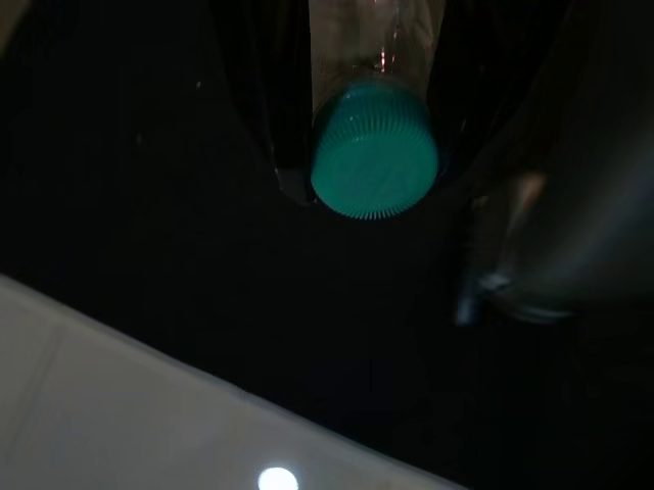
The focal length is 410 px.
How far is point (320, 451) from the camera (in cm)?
54.0
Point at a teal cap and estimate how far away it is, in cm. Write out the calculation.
Position in the image: (375, 157)
Endpoints: (316, 146), (437, 155)
Apparent size = sqrt((437 - 316)^2 + (155 - 146)^2) = 121 px
Physical size: about 2.5 cm
Distance from the camera = focal length * physical size / apparent size = 410 * 2.5 / 121 = 8.5 cm
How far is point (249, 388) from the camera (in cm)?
57.1
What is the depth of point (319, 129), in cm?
8.4
